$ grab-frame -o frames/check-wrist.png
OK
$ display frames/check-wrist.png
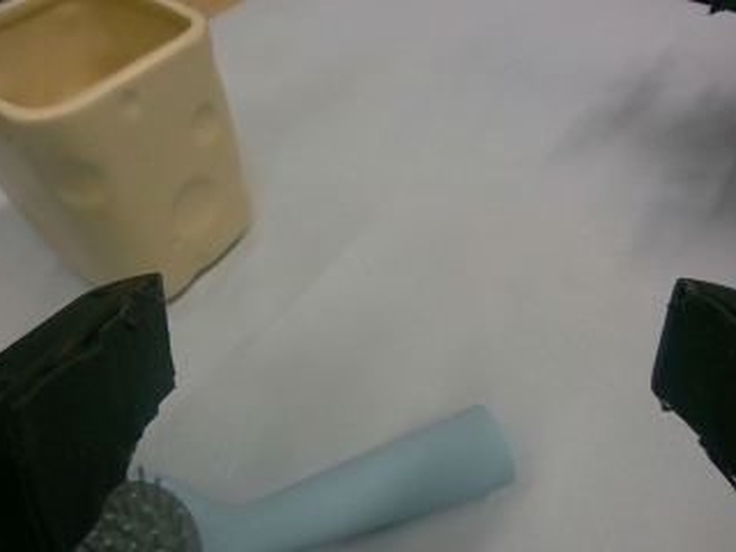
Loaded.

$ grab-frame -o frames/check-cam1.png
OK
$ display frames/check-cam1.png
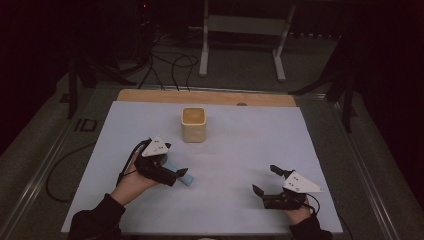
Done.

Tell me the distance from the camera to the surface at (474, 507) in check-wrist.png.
0.190 meters

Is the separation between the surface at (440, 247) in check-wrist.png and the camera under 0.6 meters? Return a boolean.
true

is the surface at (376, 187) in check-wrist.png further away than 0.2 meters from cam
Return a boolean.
true

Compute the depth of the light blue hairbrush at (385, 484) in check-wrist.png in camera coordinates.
0.173 meters

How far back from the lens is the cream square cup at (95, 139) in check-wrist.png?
0.162 meters

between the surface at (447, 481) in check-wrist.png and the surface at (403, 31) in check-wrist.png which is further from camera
the surface at (403, 31) in check-wrist.png

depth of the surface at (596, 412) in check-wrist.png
0.213 meters

